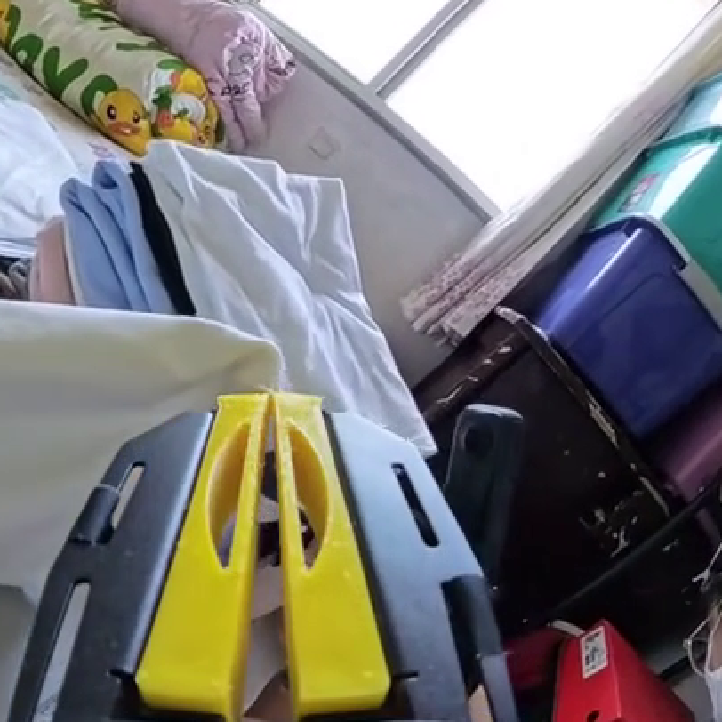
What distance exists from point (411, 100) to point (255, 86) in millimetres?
652

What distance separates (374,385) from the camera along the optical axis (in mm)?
484

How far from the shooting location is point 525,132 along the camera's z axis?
168.3cm

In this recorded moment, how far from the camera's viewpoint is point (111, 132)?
3.470ft

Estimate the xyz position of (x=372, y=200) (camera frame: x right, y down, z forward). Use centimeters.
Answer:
(4.8, -53.2, 161.5)

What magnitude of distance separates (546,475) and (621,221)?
1.969 ft

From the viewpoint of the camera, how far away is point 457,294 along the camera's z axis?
4.685 ft

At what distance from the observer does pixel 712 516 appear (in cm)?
94.1

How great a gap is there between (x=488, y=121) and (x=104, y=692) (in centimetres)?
195.8

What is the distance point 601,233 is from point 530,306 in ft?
0.904

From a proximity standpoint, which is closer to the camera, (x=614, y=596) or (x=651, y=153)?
(x=614, y=596)

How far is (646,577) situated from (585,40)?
5.832 ft

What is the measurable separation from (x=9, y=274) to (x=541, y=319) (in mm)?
1121

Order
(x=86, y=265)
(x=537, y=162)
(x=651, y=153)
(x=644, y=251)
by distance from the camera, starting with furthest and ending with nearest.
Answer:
(x=537, y=162) > (x=651, y=153) > (x=644, y=251) > (x=86, y=265)

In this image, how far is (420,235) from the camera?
1607mm

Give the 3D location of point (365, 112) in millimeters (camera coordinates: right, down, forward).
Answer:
(37, -838, 1584)

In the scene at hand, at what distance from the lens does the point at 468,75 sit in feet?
5.557

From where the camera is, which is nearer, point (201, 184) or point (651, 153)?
point (201, 184)

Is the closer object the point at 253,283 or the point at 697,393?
the point at 253,283

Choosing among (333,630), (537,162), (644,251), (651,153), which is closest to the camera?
(333,630)

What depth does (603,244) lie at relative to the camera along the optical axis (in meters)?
1.155

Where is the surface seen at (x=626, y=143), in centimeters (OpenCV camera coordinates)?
(79.0, -62.5, 128.7)

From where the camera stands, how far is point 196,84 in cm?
118.1
